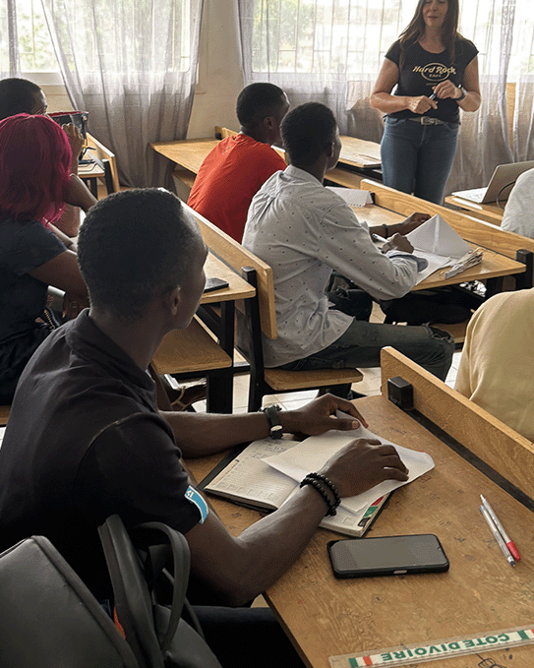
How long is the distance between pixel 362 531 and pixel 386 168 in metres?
3.14

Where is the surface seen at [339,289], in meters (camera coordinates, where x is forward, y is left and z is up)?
(3.01, -0.28, 0.17)

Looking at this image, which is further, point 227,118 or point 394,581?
point 227,118

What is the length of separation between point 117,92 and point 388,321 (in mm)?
2999

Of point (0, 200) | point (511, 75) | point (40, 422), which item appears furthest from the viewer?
point (511, 75)

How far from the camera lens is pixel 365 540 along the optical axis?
3.87 ft

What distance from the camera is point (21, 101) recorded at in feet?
11.4

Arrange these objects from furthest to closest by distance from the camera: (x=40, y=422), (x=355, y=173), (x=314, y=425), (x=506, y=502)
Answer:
(x=355, y=173) → (x=314, y=425) → (x=506, y=502) → (x=40, y=422)

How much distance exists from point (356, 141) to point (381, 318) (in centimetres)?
184

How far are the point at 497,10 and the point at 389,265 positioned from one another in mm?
4481

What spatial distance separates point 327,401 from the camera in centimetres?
153

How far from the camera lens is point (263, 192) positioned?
101 inches

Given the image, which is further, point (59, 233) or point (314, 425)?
point (59, 233)

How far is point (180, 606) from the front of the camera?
2.52 feet

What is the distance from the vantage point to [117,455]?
992mm

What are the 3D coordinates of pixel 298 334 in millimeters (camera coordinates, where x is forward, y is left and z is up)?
(2438, -100, -3)

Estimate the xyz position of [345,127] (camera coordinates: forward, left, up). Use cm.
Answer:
(584, -59, 156)

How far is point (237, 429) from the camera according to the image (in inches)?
58.7

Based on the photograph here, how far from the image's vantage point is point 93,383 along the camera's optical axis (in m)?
1.07

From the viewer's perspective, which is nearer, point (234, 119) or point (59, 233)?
point (59, 233)

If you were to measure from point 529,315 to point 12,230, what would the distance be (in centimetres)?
141

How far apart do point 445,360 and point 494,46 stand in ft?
14.3

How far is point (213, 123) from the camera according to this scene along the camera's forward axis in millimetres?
5560
